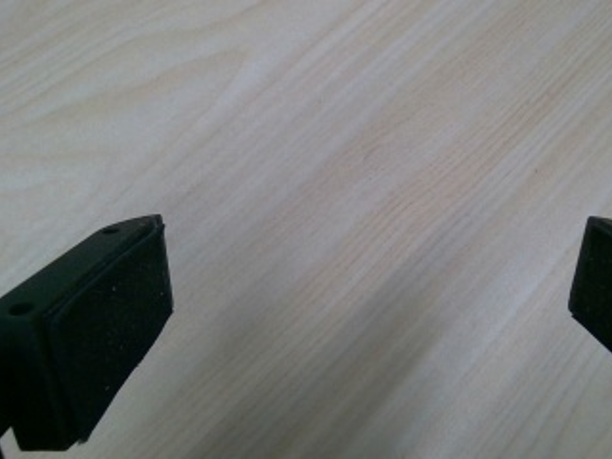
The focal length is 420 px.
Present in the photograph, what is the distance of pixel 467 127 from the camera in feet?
0.489

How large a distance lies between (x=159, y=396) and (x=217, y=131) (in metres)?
0.084

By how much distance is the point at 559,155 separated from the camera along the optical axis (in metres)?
0.149

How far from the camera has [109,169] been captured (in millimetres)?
135

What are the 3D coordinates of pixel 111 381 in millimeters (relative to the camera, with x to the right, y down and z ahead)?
(-32, 25, 72)

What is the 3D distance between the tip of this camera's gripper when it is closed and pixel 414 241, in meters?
0.029

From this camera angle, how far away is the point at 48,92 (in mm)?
141

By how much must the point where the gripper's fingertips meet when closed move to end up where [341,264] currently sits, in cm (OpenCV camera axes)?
(-0.8, 0.5, 2.0)

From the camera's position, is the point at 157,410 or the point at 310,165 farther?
the point at 310,165

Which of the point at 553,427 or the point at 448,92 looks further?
the point at 448,92

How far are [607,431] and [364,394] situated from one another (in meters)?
0.077

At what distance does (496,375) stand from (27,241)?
147 millimetres

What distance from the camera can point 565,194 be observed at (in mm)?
144

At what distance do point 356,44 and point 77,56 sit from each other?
9.8 cm

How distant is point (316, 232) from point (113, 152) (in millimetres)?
70

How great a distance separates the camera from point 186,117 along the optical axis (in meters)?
0.142

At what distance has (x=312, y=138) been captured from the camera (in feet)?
0.470

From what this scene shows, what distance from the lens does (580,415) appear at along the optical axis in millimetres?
121

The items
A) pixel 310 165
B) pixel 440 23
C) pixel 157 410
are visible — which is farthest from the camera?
pixel 440 23

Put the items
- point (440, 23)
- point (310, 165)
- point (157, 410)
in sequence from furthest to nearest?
1. point (440, 23)
2. point (310, 165)
3. point (157, 410)

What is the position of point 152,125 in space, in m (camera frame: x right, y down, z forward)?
(-0.050, -0.034, 0.140)

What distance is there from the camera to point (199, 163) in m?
0.138

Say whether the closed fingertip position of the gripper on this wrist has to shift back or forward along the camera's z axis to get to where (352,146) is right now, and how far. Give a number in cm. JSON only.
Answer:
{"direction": "forward", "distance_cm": 3.2}

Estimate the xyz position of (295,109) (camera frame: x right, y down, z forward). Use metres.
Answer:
(-0.003, -0.042, 0.146)

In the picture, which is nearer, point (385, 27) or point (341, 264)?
point (341, 264)

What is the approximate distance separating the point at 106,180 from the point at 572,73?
0.180 m

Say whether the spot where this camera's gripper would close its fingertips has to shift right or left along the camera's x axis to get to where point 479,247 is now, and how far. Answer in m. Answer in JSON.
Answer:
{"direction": "right", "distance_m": 0.039}
